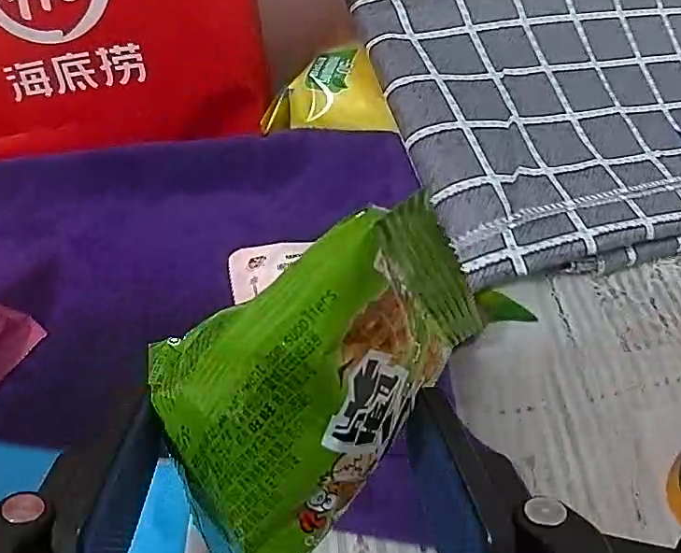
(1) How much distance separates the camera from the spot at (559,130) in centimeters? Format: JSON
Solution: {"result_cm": 32.9}
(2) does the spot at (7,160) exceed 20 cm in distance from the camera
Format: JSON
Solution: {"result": true}
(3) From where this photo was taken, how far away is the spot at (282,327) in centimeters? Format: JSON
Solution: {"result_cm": 8.4}
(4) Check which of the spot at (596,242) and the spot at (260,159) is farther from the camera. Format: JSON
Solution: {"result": "spot at (260,159)"}
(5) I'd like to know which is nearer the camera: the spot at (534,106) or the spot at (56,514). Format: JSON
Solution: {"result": "spot at (56,514)"}
